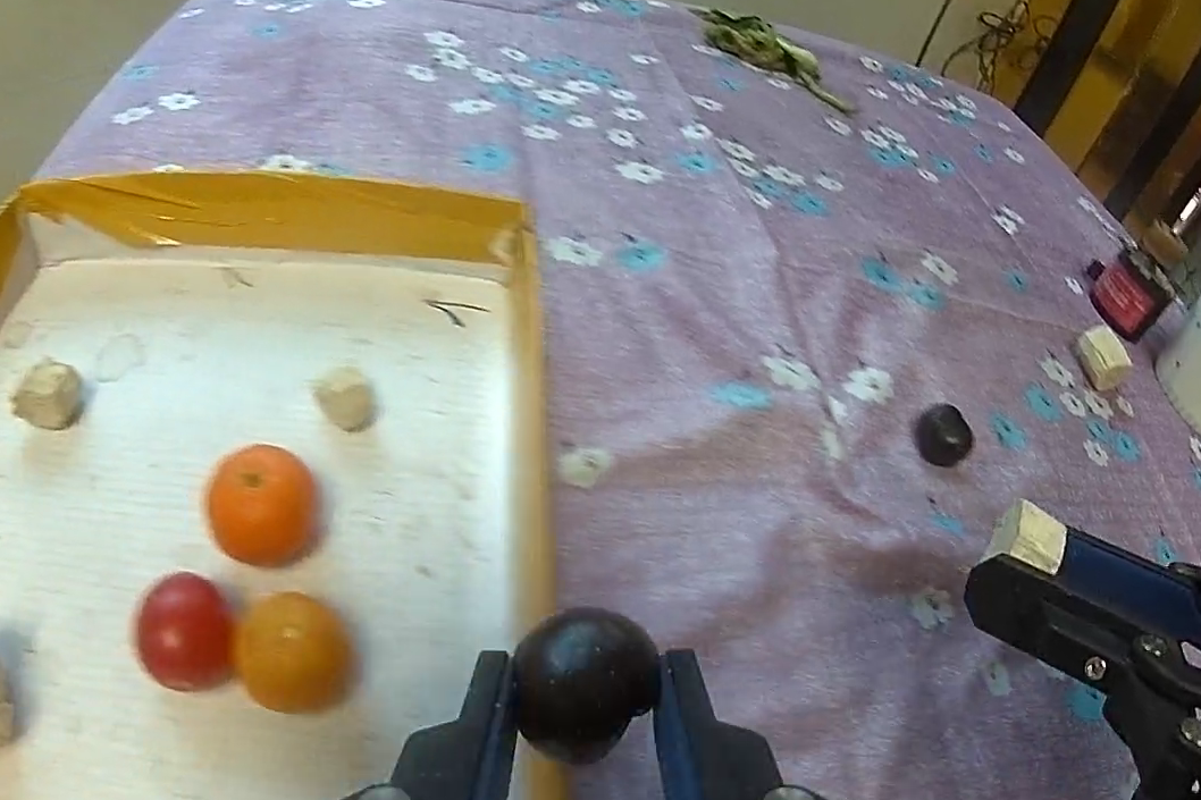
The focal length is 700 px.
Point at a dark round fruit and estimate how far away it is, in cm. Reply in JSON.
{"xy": [588, 680], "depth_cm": 11.0}
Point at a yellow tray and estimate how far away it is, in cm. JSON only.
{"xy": [529, 413], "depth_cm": 20.7}
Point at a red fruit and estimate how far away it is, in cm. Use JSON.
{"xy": [185, 631], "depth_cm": 15.5}
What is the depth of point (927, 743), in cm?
20.5
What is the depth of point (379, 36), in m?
0.384
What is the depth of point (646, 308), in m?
0.290
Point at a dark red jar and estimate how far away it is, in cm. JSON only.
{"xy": [1130, 294], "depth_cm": 38.0}
